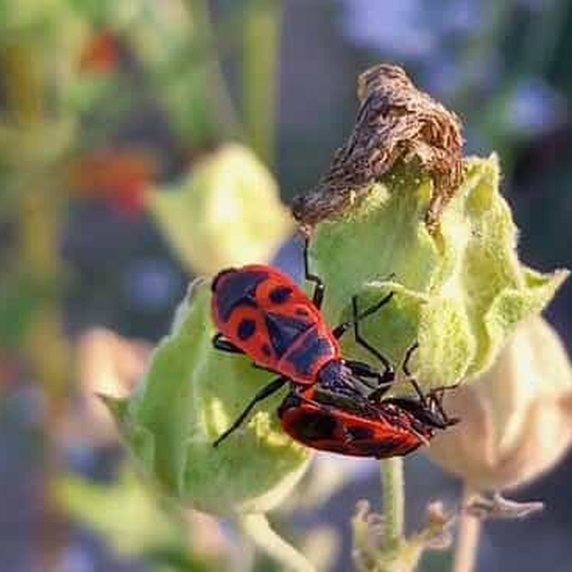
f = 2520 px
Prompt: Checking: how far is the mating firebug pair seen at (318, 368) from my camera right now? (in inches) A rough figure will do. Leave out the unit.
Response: 7

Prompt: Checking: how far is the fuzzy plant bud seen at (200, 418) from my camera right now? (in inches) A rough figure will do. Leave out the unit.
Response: 6

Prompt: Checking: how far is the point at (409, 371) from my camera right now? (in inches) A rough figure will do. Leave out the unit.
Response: 6

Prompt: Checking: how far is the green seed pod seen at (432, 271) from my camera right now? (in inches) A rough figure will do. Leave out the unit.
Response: 6

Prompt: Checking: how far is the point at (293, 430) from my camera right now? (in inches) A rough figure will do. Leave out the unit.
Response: 6

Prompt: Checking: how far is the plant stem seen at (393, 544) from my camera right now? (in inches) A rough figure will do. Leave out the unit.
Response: 7

